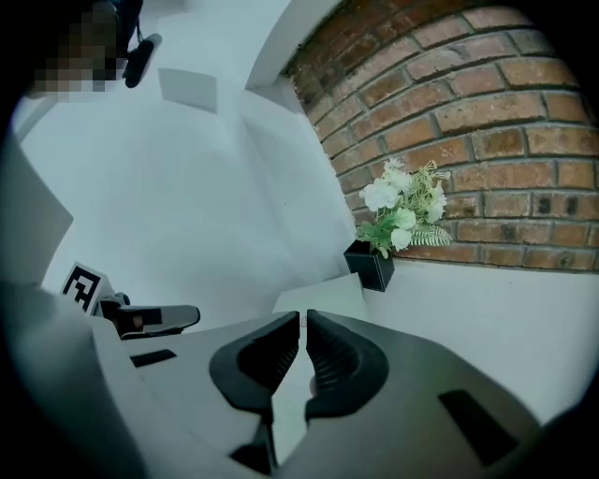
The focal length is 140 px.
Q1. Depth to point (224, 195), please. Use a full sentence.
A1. From the look of it, point (224, 195) is 36.2 cm from the camera.

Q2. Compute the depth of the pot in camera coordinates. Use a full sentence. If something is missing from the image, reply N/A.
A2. The picture puts the pot at a depth of 31.1 cm.

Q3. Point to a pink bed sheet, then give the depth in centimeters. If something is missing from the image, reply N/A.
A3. N/A

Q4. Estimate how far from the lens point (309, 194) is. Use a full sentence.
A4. In this image, the depth of point (309, 194) is roughly 40.9 cm.

